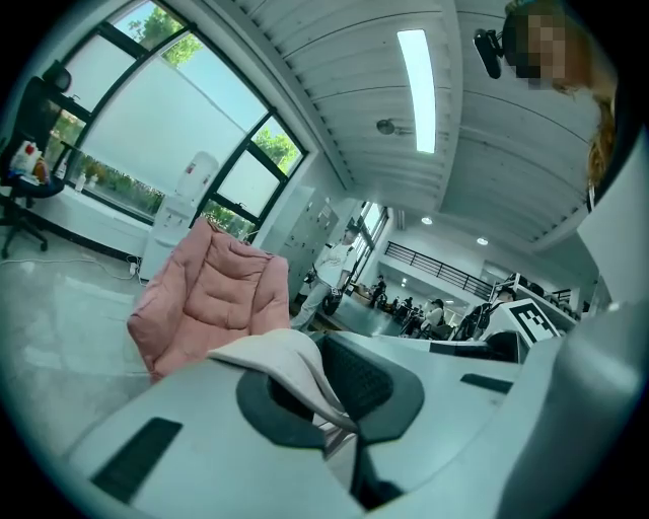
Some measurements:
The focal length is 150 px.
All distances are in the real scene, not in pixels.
Please determine how far apart the spot at [284, 139] and the spot at [325, 323] are. Roughly is fine. Answer: around 3.1 meters
Find the depth of the spot at [198, 169]. Roughly is fine. Answer: around 1.1 meters
Guess how far the spot at [188, 290] is from the lens. Roughly is fine. Answer: around 0.6 meters
Verify: the spot at [399, 141] has smaller depth from the camera than the spot at [325, 323]. Write 1 for yes and 0 for no. Answer: 1
Which would the camera see as farther away: the spot at [437, 220] or the spot at [284, 139]? Answer: the spot at [437, 220]
Measure the straight-line distance from the spot at [363, 173] to the spot at [188, 290]. Roughly is fine. Answer: around 3.3 meters
please estimate depth for the spot at [363, 173]
Roughly is fine. Answer: around 2.9 meters
